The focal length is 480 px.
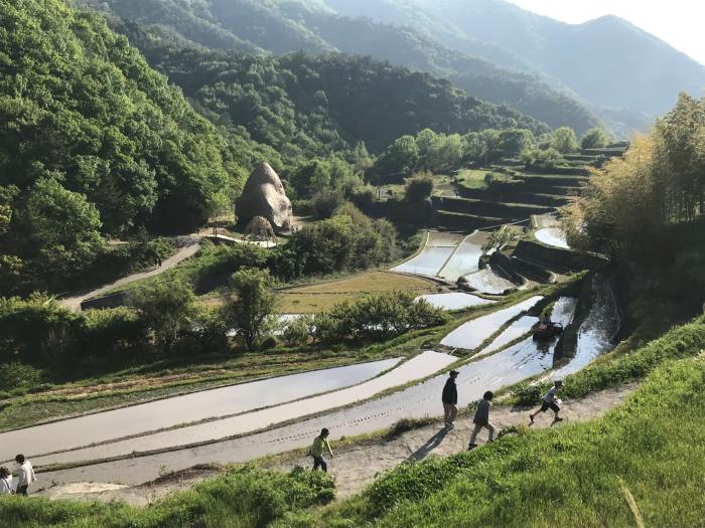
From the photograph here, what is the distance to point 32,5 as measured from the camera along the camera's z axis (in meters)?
52.6

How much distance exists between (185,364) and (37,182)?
23511 millimetres

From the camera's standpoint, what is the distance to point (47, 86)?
1779 inches

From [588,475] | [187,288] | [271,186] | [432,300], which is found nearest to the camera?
[588,475]

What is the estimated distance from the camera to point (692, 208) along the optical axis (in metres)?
29.4

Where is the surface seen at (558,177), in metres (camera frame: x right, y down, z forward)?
(33.42, -14.06, 78.00)

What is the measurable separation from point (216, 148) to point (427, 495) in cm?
6990

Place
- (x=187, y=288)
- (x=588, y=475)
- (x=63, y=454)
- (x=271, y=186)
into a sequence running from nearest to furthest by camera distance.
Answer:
(x=588, y=475) → (x=63, y=454) → (x=187, y=288) → (x=271, y=186)

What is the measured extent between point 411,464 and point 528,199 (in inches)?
2898

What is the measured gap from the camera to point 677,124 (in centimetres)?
2650

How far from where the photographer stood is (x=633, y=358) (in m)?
15.1

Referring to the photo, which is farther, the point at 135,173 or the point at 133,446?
the point at 135,173

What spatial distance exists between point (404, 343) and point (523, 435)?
51.9 ft

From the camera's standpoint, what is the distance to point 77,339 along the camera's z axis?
24562 millimetres

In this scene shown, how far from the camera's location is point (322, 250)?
50.1 meters

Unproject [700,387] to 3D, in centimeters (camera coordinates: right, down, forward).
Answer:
(761, 271, 1051)

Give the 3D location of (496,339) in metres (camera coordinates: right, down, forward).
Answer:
(7.71, 4.06, 25.83)

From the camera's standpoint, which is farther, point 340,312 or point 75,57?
point 75,57

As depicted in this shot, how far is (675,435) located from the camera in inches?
330

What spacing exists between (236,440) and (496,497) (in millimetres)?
11361

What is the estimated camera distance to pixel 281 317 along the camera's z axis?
32.1 m

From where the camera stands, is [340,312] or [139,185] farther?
[139,185]

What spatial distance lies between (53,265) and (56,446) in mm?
23454
